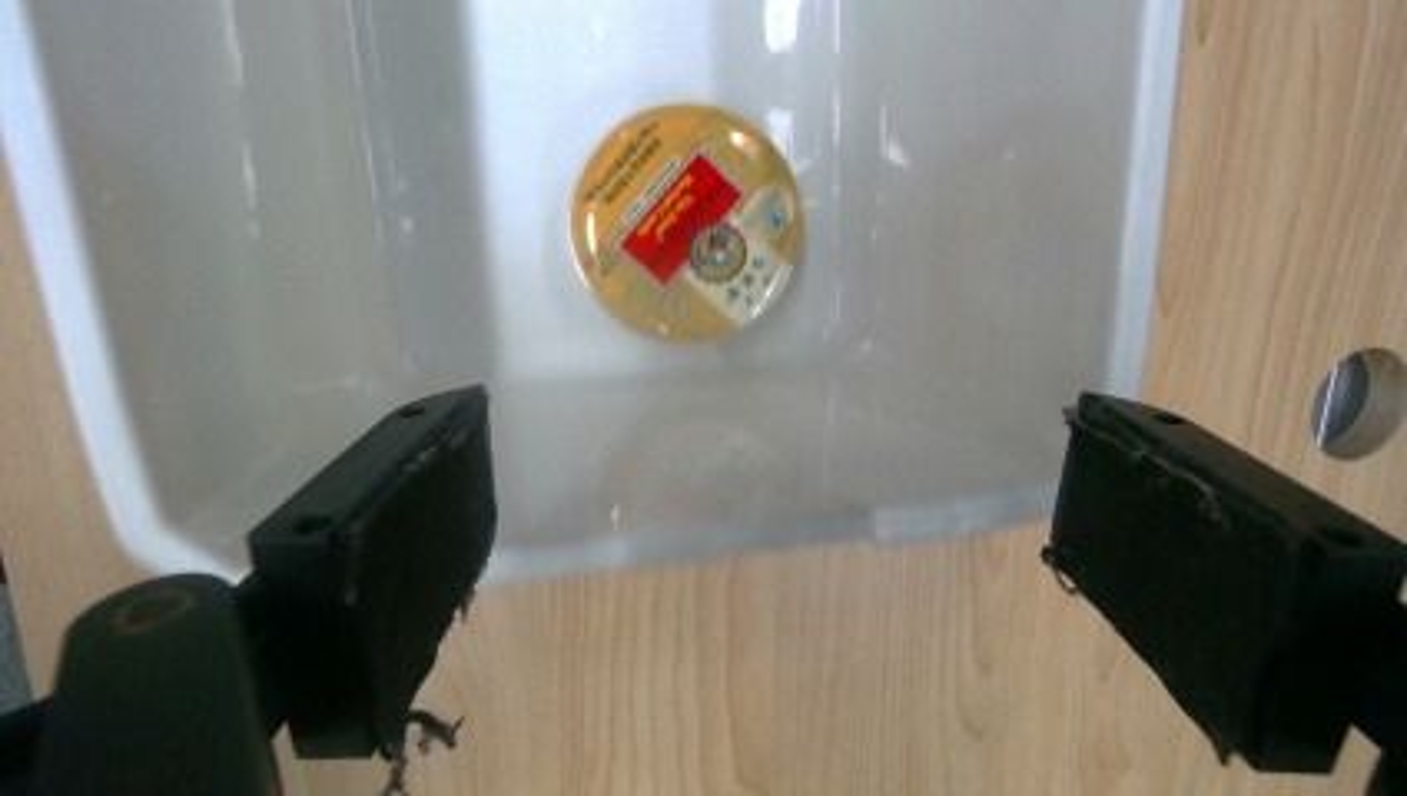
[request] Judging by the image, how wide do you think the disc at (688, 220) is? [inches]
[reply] 2.8in.
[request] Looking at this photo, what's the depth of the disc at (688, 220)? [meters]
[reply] 0.217m.
